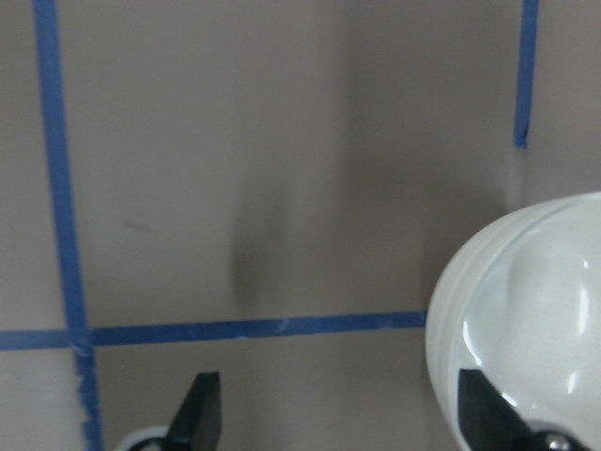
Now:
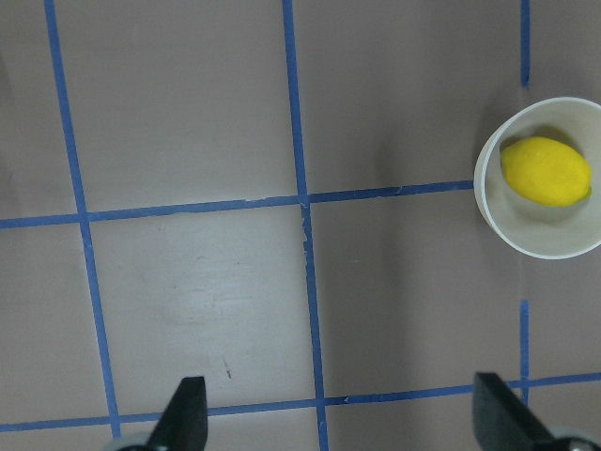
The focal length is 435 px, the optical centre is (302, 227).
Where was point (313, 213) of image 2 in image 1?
[100, 366]
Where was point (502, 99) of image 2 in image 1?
[482, 166]
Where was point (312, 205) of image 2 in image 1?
[98, 350]
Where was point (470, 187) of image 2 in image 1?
[415, 324]
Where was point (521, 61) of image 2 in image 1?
[519, 101]
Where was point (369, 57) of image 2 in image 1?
[232, 59]
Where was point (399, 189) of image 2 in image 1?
[282, 324]
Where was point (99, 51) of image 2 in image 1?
out of view
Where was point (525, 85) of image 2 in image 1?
[520, 144]
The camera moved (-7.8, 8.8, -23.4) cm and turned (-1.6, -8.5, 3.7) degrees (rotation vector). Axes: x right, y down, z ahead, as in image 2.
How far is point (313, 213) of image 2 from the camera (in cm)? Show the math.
Match in image 1: (100, 366)
Lens distortion: small
With the camera's turn undone = (100, 366) rotated by (1.6, 8.5, -3.7) degrees = (183, 356)
Shift in y = 356 - 213 = 143 px
Pixels from centre = 356 - 227 = 129 px
Depth = (focal length · move down - pixels from centre · move ahead) / shift = (435 · 8.8 - 129 · (-23.4)) / 143 = (3828 - (-3018.6)) / 143 = 6846.6 / 143 = 47.9 cm
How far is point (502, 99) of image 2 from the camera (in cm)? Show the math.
Match in image 1: (482, 166)
Lens distortion: small
With the camera's turn undone = (482, 166) rotated by (1.6, 8.5, -3.7) degrees = (559, 134)
Shift in x = 559 - 502 = 57 px
Pixels from centre = 559 - 302 = 257 px
Depth = (focal length · move right - pixels from centre · move ahead) / shift = (435 · (-7.8) - 257 · (-23.4)) / 57 = (-3393 - (-6013.8)) / 57 = 2620.8 / 57 = 46.0 cm
